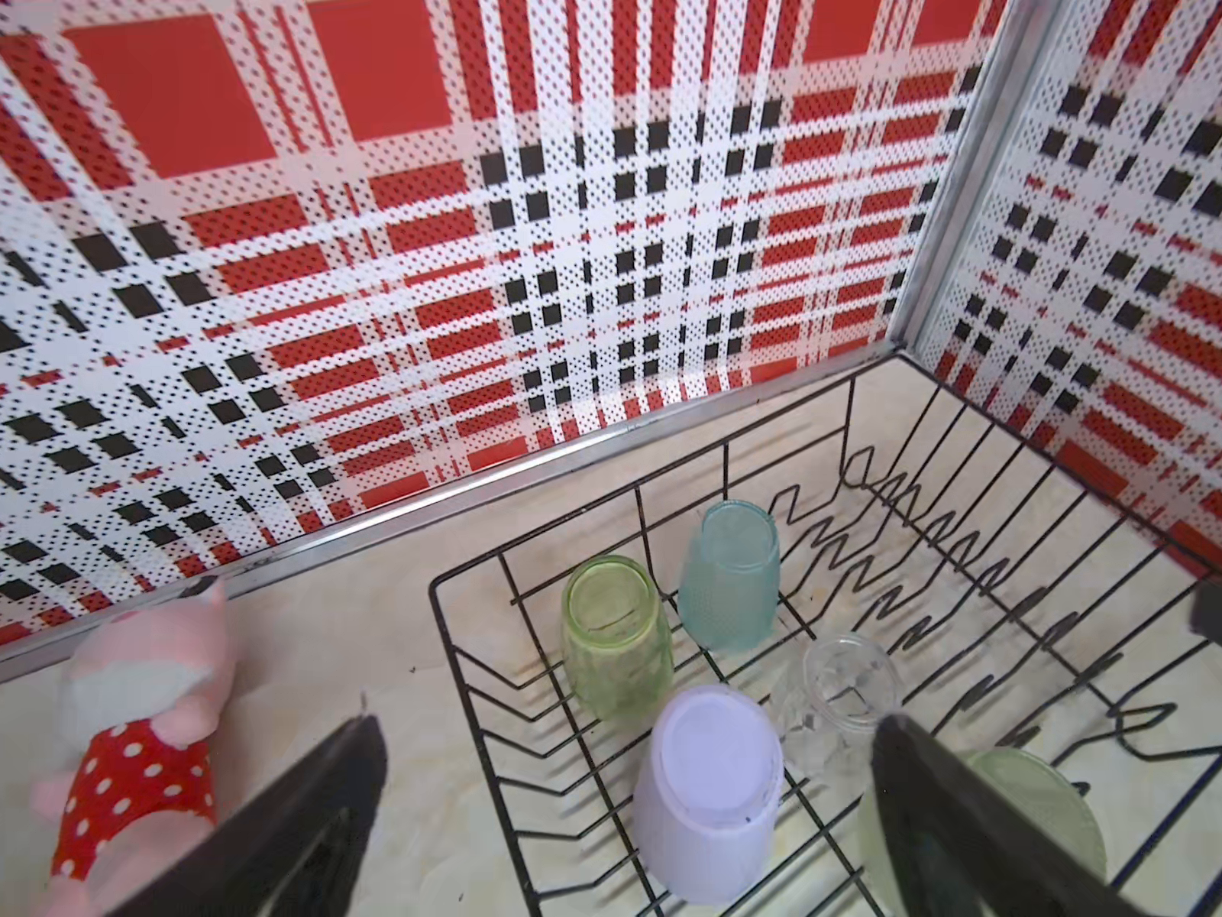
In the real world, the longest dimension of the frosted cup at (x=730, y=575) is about 0.105 m.
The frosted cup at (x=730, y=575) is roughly 0.064 m across.
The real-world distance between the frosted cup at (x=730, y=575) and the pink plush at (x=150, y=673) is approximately 0.392 m.
